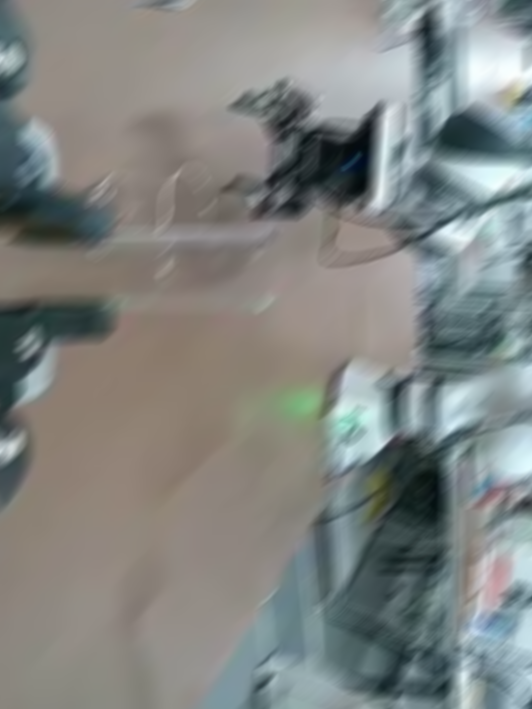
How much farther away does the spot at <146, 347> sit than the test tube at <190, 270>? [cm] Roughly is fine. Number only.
59
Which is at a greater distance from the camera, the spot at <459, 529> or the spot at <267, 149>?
spot at <459, 529>
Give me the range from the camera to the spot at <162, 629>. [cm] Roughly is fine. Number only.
81
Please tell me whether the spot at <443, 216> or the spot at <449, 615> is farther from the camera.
spot at <449, 615>
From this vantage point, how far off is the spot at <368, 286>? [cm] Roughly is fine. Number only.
142
